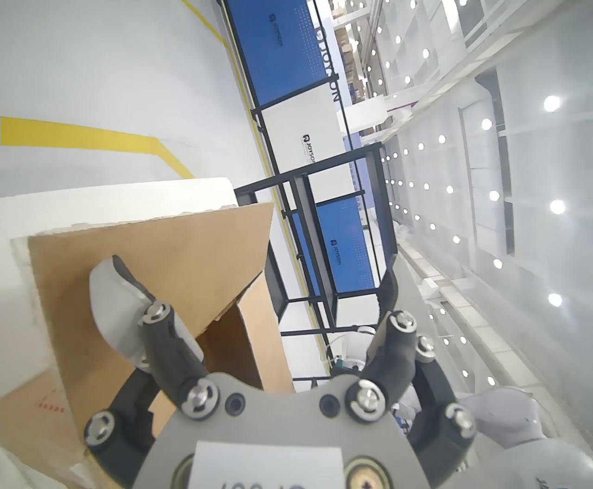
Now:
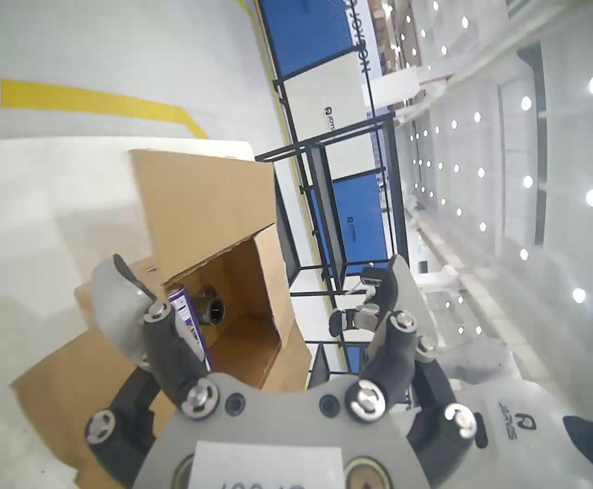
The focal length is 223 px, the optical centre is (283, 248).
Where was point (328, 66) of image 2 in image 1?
[302, 96]
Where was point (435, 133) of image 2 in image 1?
[404, 154]
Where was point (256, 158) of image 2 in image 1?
[237, 192]
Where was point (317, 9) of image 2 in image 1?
[289, 43]
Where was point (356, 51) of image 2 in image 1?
[327, 82]
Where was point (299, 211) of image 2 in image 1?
[282, 235]
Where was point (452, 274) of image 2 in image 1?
[432, 287]
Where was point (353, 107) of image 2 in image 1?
[330, 134]
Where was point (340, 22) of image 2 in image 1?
[313, 56]
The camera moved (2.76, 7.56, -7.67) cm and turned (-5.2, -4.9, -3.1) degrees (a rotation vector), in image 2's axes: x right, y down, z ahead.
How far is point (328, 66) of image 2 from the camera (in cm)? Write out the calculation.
Same point in image 1: (302, 96)
Lens distortion: too large to triangulate
Depth by eye ≈ 251.0 cm
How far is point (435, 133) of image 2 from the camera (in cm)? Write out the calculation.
Same point in image 1: (404, 154)
Lens distortion: too large to triangulate
Depth by eye ≈ 456.0 cm
